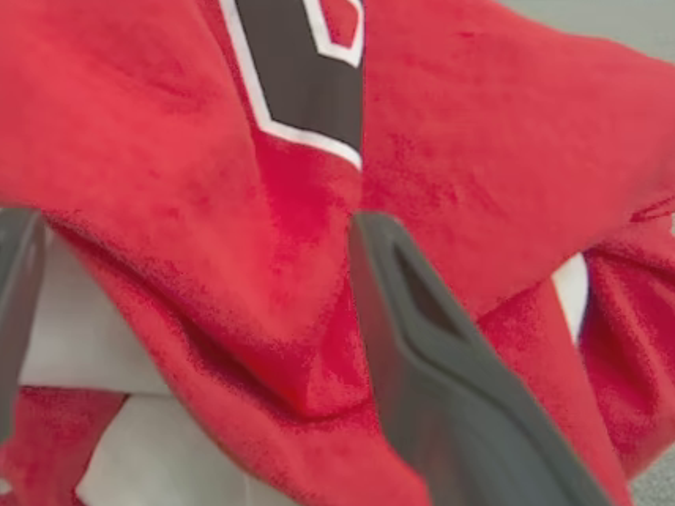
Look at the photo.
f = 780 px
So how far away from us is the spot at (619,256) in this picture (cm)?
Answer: I'd estimate 17 cm.
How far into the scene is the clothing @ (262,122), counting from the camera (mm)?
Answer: Roughly 133 mm from the viewpoint.
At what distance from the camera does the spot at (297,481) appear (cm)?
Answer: 12 cm from the camera.
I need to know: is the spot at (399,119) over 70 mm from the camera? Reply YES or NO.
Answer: YES
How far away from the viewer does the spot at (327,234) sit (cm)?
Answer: Around 13 cm.
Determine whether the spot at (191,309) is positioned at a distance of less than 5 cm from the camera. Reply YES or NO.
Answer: NO
